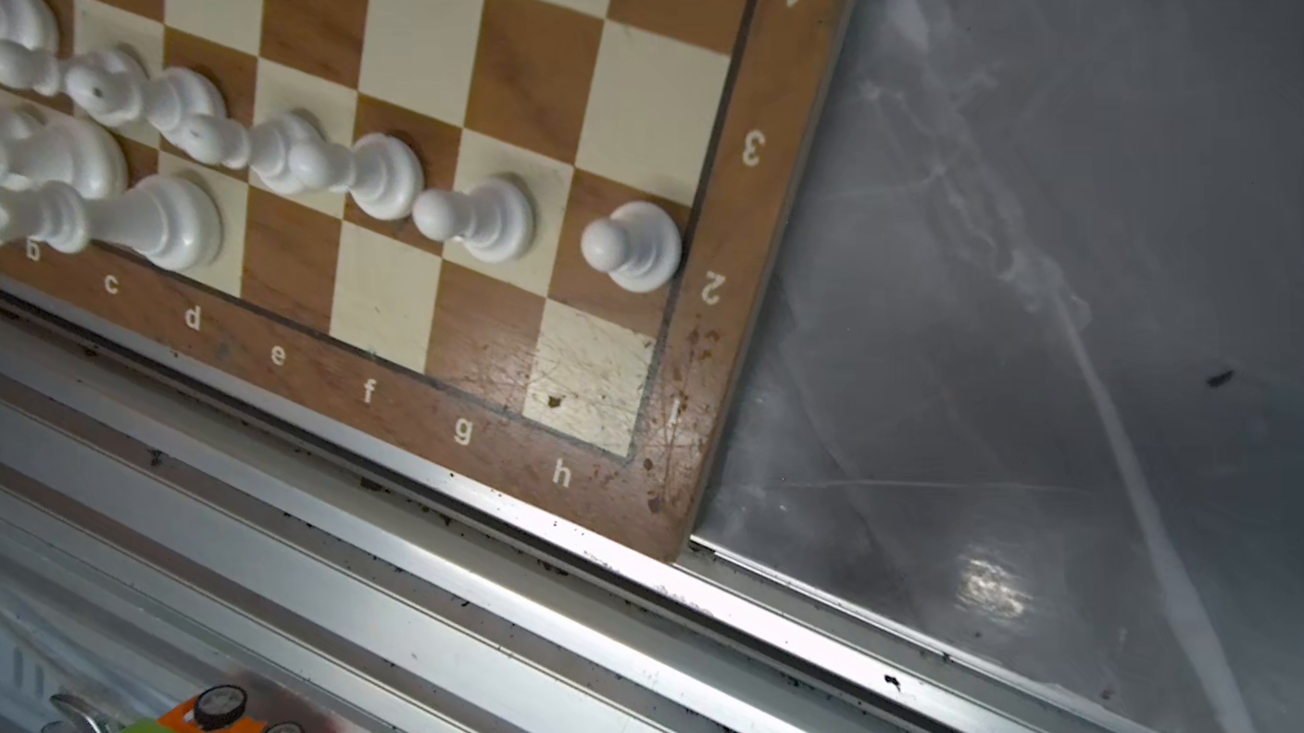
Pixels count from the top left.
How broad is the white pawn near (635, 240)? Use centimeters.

1.8 cm

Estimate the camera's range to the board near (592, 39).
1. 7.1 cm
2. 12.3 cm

2

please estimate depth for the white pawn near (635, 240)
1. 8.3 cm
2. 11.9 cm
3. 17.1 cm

2

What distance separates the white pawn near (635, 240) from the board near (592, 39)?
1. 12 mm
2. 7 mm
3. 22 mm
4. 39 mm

4

